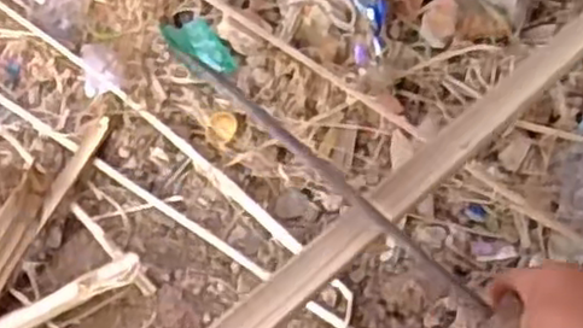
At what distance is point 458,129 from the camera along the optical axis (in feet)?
1.611

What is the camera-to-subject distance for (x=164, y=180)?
101.8 cm

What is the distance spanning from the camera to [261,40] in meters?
1.061

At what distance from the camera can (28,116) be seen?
1.079 meters

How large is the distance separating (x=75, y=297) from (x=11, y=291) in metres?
0.090

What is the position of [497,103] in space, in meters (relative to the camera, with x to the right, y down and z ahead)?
(0.124, -0.037, 0.498)

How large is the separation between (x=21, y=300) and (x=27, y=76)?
0.319m

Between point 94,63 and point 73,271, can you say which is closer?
point 73,271

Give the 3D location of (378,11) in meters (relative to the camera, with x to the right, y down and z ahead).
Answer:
(0.106, -0.187, 1.016)

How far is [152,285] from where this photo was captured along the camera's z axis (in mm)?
938

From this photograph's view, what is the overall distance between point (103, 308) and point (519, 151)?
502 mm

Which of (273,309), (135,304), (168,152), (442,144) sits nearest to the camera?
(273,309)

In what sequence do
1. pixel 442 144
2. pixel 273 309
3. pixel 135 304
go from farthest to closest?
pixel 135 304
pixel 442 144
pixel 273 309

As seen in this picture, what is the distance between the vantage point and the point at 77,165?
103.2 cm

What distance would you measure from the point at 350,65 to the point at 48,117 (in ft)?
1.278

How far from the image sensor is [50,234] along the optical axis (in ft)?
3.273

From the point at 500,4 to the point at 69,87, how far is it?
1.836ft

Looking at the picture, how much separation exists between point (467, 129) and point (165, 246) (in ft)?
1.833

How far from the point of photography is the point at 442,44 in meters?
1.021

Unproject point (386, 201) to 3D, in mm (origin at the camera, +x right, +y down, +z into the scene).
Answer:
(53, 21, 462)

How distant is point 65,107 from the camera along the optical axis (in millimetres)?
1077

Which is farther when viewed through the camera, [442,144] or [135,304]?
[135,304]
